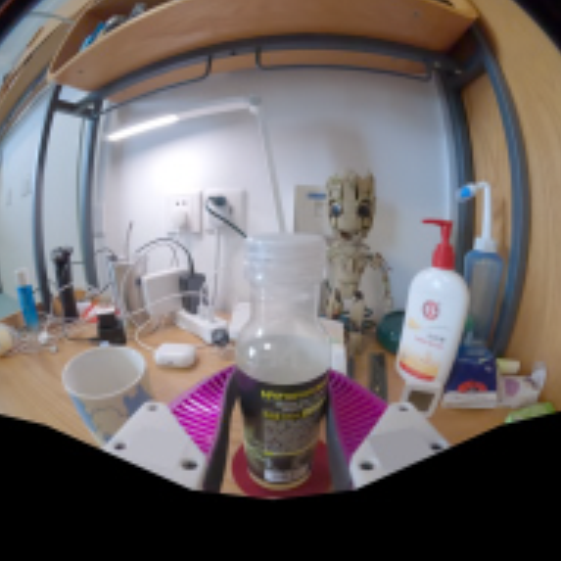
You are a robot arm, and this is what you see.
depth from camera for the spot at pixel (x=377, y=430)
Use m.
0.08
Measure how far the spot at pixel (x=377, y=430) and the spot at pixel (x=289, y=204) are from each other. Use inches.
17
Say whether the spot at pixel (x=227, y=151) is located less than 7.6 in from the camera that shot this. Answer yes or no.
no
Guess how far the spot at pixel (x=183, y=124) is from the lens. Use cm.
45
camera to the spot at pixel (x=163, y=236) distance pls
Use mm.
522
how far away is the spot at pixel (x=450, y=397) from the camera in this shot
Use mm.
218
